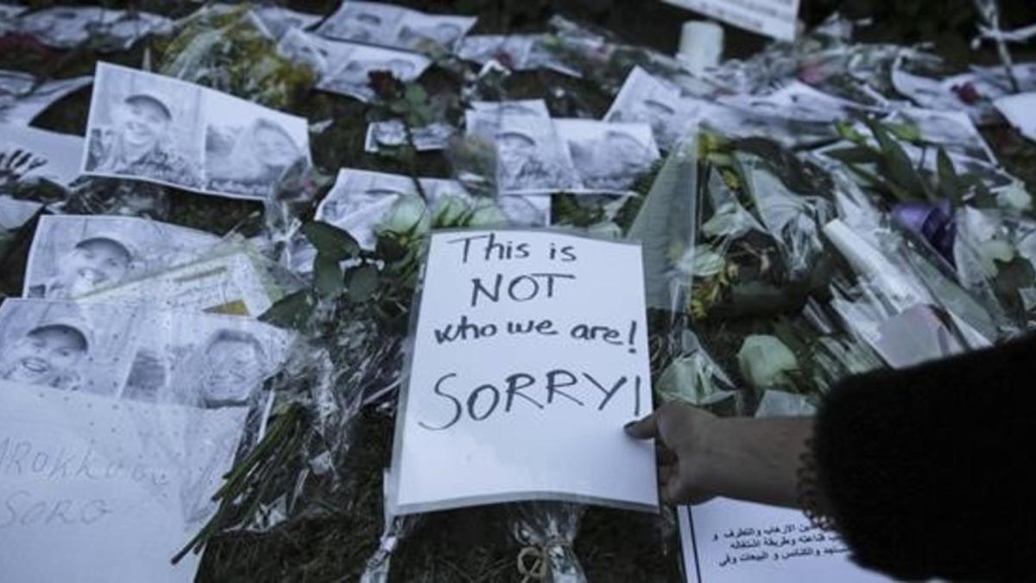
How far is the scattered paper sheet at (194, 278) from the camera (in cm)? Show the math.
Edge pixels: (81, 295), (264, 313)
Actual size ≈ 21.2 cm
Size in the image = sqrt((264 - 81)^2 + (313 - 295)^2) = 184 px
Focal length ≈ 1030 px
Distance from the camera = focal length * actual size / size in the image = 1030 * 21.2 / 184 = 118.7 cm
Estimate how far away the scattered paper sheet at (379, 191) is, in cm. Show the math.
Edge pixels: (322, 198), (548, 223)
Actual size ≈ 30.5 cm
Size in the image = sqrt((548 - 322)^2 + (223 - 198)^2) = 227 px
Distance from the camera = focal length * actual size / size in the image = 1030 * 30.5 / 227 = 138.4 cm
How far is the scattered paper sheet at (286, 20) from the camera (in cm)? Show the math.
Edge pixels: (250, 10), (318, 23)
Actual size ≈ 11.9 cm
Size in the image = sqrt((318 - 250)^2 + (23 - 10)^2) = 69 px
Distance from the camera = focal length * actual size / size in the image = 1030 * 11.9 / 69 = 177.6 cm
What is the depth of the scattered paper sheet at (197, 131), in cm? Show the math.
Edge pixels: (88, 118), (311, 155)
Actual size ≈ 31.0 cm
Size in the image = sqrt((311 - 88)^2 + (155 - 118)^2) = 226 px
Distance from the camera = focal length * actual size / size in the image = 1030 * 31.0 / 226 = 141.3 cm
